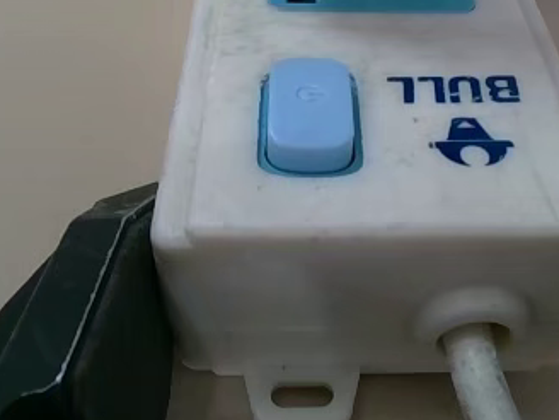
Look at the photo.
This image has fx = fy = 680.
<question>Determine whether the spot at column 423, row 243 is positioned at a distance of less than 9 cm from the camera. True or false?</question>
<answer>True.</answer>
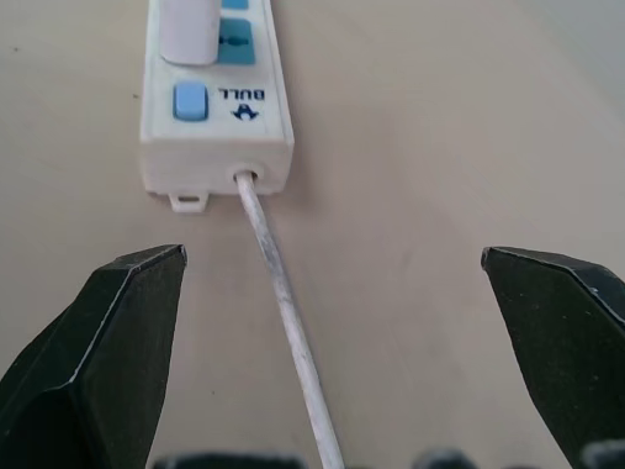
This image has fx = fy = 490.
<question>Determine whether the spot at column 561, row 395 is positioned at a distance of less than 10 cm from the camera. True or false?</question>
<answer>True.</answer>
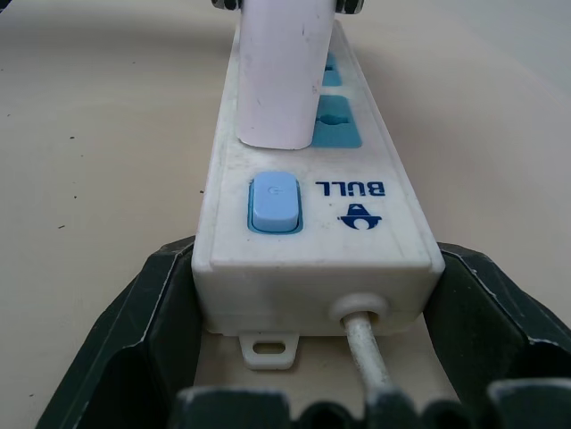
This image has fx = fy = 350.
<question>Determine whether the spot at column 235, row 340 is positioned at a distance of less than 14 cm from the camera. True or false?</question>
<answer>True.</answer>
